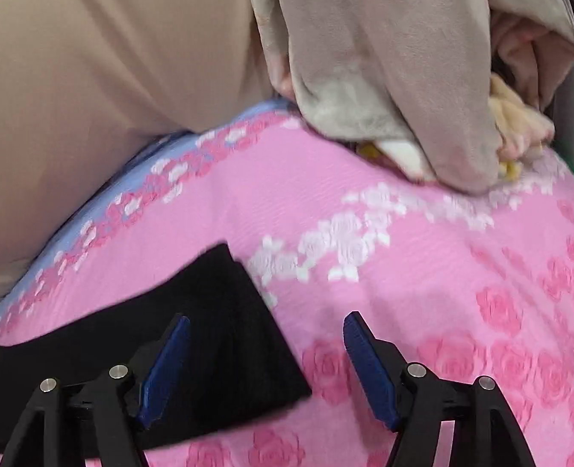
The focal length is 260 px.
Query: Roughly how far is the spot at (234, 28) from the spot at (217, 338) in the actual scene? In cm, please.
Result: 40.8
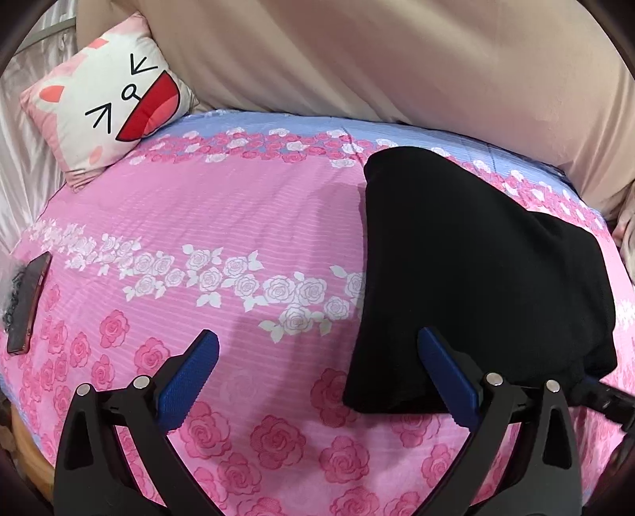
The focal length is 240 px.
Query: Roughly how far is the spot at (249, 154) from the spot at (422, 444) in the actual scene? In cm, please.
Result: 37.1
